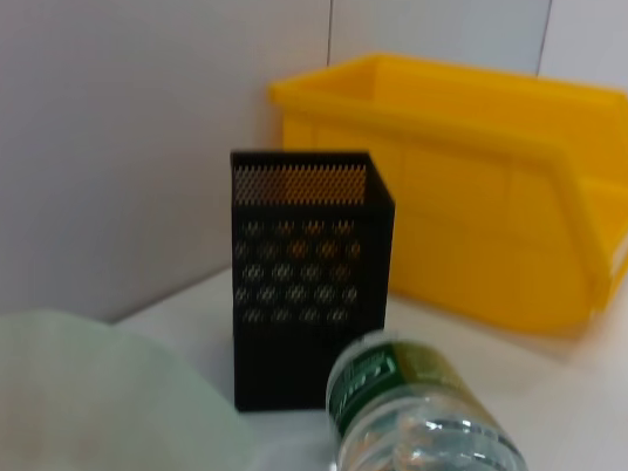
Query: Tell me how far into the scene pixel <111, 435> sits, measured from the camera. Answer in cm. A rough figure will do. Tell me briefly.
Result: Roughly 29 cm.
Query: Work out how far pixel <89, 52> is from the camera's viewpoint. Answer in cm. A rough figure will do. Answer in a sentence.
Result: Its depth is about 35 cm.
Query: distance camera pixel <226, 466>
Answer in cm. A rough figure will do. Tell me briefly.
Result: Maybe 25 cm.
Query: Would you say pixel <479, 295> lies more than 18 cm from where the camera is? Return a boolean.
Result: true
